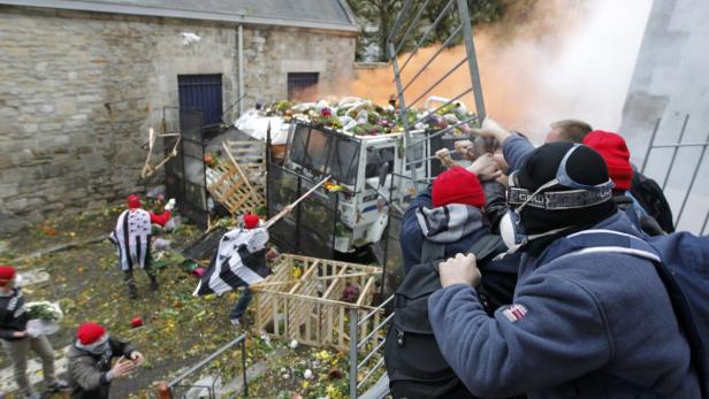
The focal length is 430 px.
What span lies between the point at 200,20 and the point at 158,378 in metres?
8.65

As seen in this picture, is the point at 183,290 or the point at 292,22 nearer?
the point at 183,290

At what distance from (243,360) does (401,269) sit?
82.6 inches

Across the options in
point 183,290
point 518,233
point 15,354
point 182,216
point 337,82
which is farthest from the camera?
point 337,82

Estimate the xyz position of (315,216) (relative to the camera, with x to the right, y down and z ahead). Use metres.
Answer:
(-0.64, 0.28, 7.03)

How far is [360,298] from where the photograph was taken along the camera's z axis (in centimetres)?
537

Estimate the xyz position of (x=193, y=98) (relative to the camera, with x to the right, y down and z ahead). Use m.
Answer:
(-4.12, -2.60, 10.94)

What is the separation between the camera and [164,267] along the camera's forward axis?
712 cm

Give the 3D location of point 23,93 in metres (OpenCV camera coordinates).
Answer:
(-6.28, -2.01, 8.08)

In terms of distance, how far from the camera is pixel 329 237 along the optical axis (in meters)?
6.84

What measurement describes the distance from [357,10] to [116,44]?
36.6 feet

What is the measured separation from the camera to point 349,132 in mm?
7145

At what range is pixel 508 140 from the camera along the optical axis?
2.24 m

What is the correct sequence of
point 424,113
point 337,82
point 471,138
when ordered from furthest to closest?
point 337,82 > point 424,113 > point 471,138

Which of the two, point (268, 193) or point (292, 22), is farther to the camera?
point (292, 22)

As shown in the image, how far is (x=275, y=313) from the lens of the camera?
539cm

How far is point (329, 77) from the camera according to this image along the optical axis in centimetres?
1454

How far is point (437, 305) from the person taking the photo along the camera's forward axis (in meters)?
1.52

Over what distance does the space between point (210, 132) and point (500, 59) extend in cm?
1381

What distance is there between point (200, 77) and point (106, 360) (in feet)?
28.7

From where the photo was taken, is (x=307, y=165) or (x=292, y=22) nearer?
(x=307, y=165)

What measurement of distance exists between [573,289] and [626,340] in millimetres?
194

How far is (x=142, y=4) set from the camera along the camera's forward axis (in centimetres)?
933
